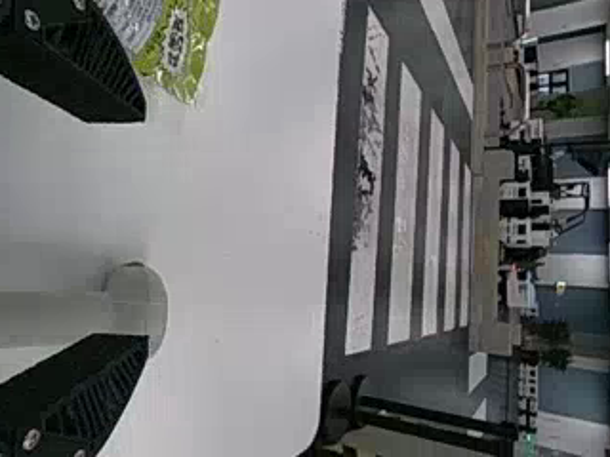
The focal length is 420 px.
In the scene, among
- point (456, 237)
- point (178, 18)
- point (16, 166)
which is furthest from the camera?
point (456, 237)

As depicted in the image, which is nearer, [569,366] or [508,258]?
[508,258]

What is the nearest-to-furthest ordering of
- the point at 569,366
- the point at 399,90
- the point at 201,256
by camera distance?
1. the point at 201,256
2. the point at 399,90
3. the point at 569,366

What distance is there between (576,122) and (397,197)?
12.098 m

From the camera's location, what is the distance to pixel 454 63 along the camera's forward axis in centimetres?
507.9

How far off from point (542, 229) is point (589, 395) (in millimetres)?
5880

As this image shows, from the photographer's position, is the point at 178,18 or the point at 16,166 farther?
the point at 178,18

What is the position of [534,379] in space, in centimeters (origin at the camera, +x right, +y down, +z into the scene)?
(661.6, 437.6, 1197.8)

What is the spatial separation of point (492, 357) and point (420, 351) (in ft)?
17.620

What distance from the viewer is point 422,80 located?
3834 mm

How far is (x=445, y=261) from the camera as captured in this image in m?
4.598

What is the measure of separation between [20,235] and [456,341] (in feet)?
18.035

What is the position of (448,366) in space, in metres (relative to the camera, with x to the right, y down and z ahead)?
(1.659, 1.598, 4.800)

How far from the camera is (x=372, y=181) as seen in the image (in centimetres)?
278.5

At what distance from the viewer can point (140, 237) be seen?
0.334 m

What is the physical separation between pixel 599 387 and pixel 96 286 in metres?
14.288

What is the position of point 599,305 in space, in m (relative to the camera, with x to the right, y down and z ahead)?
(8.254, 2.168, 11.661)

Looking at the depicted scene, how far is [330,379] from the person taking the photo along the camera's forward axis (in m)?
2.271

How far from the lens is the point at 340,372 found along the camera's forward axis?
2365 millimetres

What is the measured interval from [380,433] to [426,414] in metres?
0.286

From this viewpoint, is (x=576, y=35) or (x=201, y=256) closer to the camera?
(x=201, y=256)

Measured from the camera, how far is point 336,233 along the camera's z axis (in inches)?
91.17

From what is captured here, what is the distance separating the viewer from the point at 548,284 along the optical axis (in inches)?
488.05
